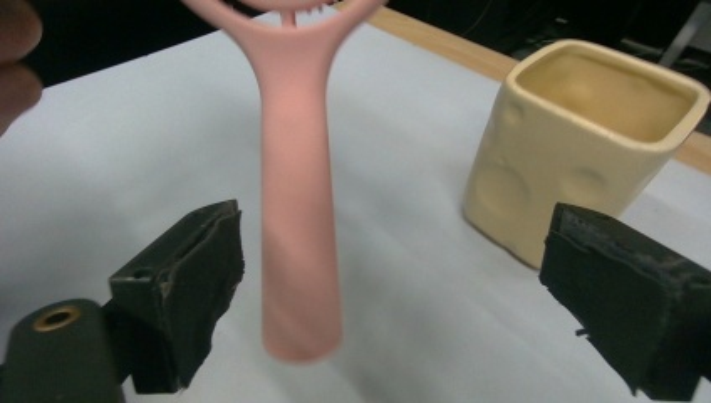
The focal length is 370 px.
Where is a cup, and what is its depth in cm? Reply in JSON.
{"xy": [579, 151], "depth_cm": 17.1}
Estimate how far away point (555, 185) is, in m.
0.188
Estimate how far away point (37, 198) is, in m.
0.278
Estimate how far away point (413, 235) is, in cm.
25.9
